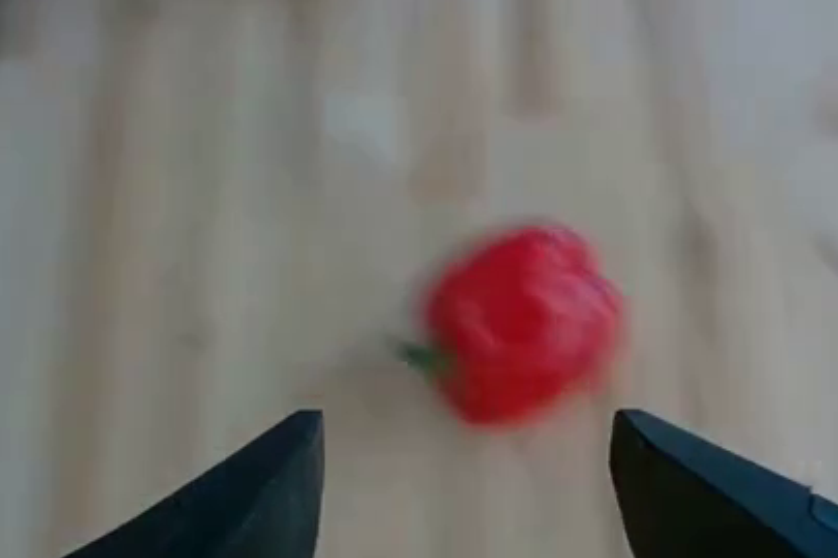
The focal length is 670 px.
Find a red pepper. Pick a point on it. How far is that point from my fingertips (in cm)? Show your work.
Where the fingertips would meet: pixel (485, 450), depth ≈ 10.9 cm
Red pepper: pixel (522, 306), depth ≈ 25.3 cm
Ahead = object depth - fingertip depth = 25.3 - 10.9 = 14.4 cm
Right of the fingertips ≈ 2.8 cm
Down from the fingertips ≈ -3.0 cm
Total distance = sqrt(ahead^2 + right^2 + down^2) = sqrt(14.4^2 + 2.8^2 + (-3.0)^2) = 15.0 cm
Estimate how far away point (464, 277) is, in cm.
25.9
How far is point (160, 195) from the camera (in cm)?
34.9
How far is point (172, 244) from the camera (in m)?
0.340
